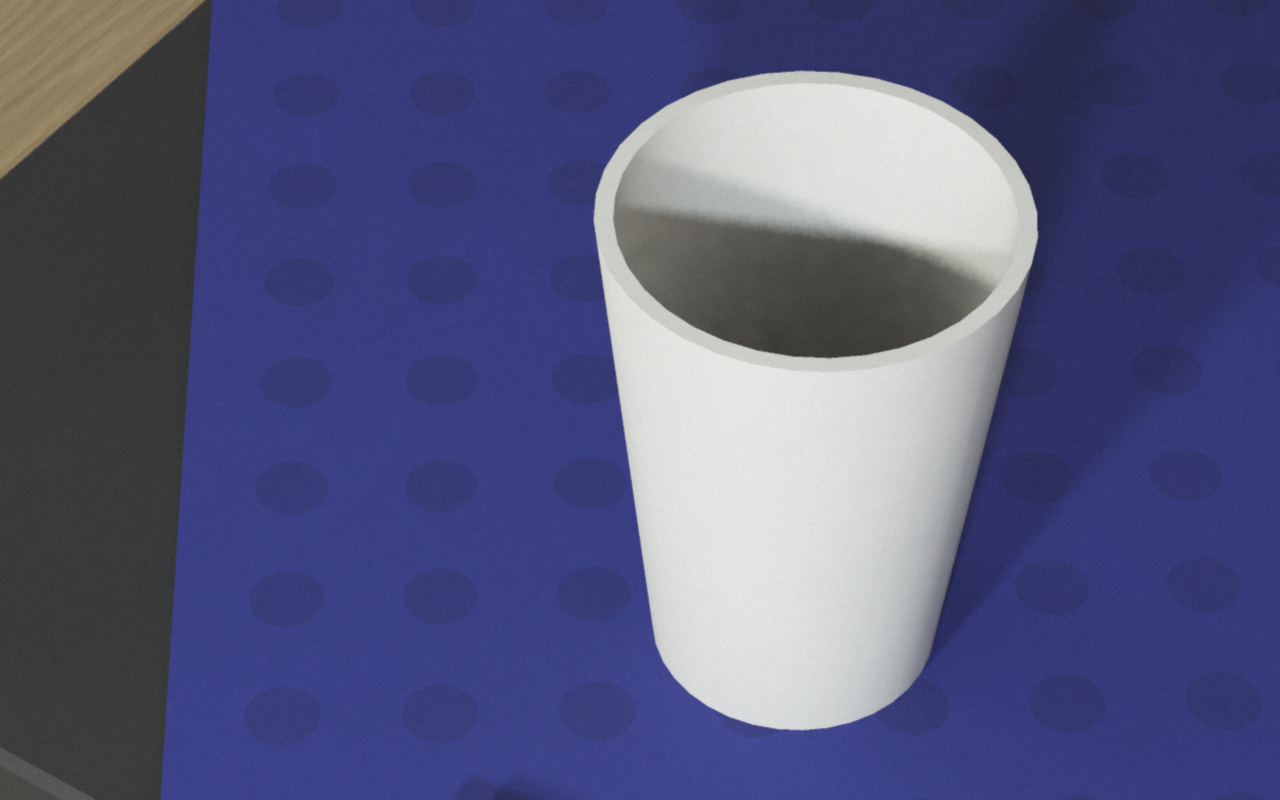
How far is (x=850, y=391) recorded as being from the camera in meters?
0.637

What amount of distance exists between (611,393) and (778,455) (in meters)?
0.118

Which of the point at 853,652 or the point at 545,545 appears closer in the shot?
the point at 853,652

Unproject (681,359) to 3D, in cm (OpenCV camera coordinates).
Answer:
(0.6, -0.6, 64.2)

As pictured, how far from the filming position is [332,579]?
732 millimetres

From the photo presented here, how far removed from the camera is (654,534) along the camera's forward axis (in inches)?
27.12

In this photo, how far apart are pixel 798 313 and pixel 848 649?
2.33 inches

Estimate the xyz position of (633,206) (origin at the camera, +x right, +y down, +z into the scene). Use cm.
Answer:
(-0.1, -3.1, 67.2)

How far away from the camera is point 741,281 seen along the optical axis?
0.703 m

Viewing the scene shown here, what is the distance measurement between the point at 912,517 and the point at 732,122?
0.071 m

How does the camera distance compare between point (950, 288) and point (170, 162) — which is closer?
point (950, 288)

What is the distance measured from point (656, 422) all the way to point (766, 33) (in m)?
0.193

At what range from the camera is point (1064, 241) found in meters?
0.795

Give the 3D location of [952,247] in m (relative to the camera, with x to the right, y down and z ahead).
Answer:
(0.051, -0.025, 0.686)

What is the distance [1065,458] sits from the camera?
0.754 metres

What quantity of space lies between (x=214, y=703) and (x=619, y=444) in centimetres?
9.3

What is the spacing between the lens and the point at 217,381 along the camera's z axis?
0.766 metres

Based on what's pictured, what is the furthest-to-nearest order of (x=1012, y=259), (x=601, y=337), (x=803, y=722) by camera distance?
1. (x=601, y=337)
2. (x=803, y=722)
3. (x=1012, y=259)

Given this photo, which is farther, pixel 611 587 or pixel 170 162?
pixel 170 162

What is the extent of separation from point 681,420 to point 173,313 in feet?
0.517

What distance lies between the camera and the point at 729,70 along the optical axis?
0.829m

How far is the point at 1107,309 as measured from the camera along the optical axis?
782mm

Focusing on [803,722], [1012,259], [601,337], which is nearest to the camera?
[1012,259]
